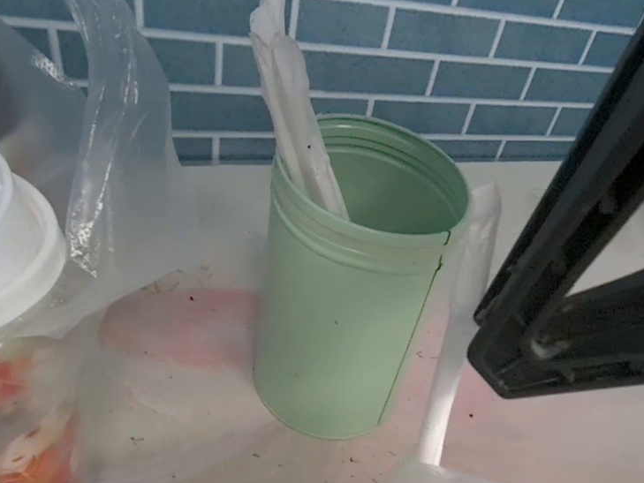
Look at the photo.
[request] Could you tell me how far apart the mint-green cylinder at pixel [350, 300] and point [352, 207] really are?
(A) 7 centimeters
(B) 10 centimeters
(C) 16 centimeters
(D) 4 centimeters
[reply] A
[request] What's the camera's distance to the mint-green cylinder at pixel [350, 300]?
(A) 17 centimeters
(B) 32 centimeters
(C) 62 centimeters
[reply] B
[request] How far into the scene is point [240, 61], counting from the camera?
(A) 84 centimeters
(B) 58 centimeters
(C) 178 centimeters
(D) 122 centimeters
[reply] B
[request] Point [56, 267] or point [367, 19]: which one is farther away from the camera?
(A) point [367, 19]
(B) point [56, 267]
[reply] A
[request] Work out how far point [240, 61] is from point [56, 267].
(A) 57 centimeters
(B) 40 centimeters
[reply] B
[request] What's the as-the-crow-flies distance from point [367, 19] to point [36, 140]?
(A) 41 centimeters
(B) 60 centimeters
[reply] A
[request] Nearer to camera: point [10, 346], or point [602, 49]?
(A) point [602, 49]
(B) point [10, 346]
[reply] B
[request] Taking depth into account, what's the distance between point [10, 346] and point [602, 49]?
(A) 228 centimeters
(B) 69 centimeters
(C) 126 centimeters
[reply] B
